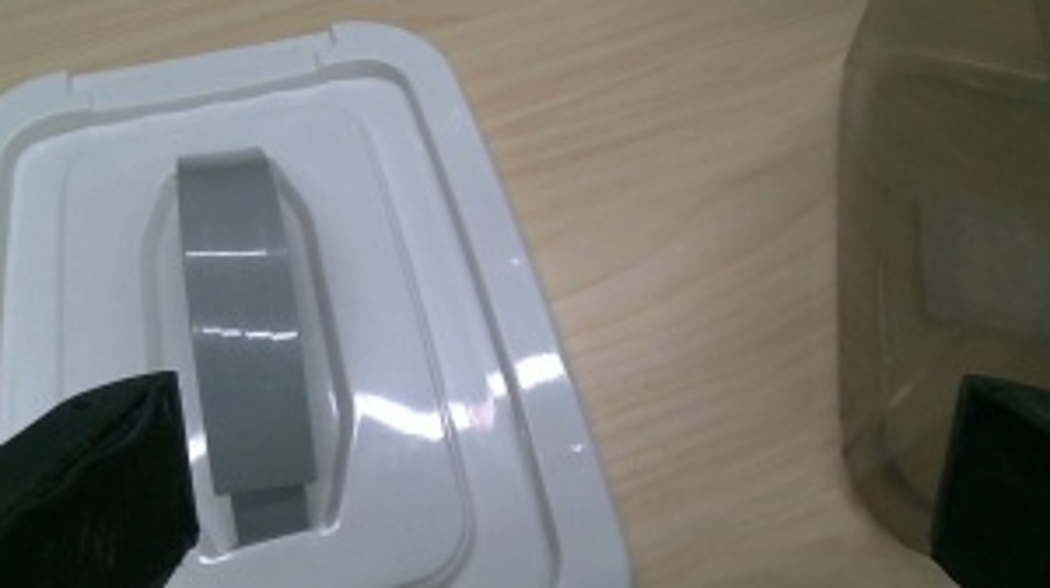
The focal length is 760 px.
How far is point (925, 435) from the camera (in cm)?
20.5
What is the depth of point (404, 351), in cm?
21.5
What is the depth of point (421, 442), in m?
0.200
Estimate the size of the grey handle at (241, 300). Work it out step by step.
Physical span ~ 9.7 cm
Edges: (224, 167), (273, 535)
Span in pixels = sqrt((273 - 224)**2 + (535 - 167)**2) = 371 px
